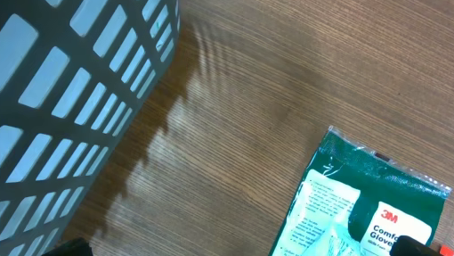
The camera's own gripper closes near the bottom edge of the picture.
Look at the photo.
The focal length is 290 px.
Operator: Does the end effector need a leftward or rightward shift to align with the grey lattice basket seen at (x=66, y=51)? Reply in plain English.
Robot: To bring the tool in line with the grey lattice basket seen at (x=66, y=51), nudge it left.
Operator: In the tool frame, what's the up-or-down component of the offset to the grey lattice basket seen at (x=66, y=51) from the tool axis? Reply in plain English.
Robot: Aligning the fingers with the grey lattice basket seen at (x=66, y=51), as seen in the wrist camera, takes a vertical move of 5.7 cm up.
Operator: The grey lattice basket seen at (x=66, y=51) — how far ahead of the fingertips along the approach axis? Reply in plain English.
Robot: The remaining forward travel before the fingers are even with the grey lattice basket seen at (x=66, y=51) is 5.5 cm.
